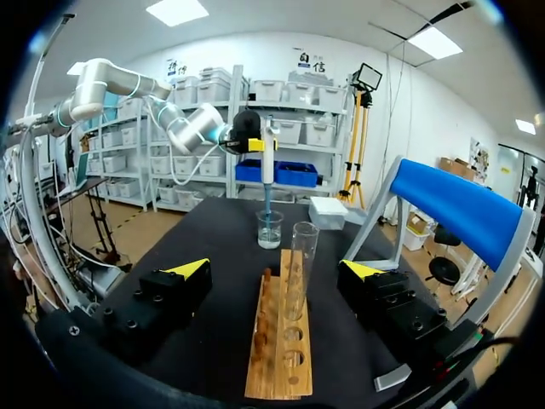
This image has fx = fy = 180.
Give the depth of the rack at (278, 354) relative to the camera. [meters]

approximately 0.131 meters

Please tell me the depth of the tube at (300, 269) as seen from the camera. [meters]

approximately 0.143 meters

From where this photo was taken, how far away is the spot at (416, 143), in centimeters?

approximately 210.2 centimeters

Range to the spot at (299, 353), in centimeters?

approximately 13.2 centimeters

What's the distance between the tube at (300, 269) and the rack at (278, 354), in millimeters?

approximately 99 millimeters

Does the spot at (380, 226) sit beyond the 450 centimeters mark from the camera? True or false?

false

